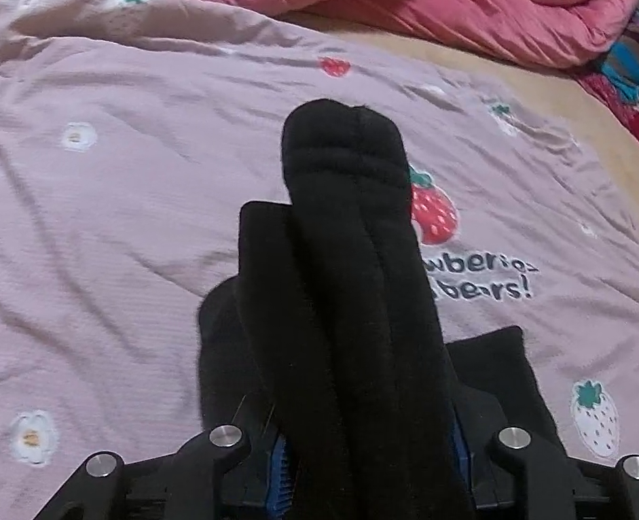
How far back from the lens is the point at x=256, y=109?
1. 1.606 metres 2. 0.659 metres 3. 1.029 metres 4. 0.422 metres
4.
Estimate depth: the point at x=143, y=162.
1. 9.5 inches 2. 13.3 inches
2.
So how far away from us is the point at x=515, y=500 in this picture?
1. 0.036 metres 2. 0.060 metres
2.
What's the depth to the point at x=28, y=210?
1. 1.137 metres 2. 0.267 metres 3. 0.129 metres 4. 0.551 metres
2.
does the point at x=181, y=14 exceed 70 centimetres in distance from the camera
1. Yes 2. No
2.
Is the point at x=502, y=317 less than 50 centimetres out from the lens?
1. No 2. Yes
2.
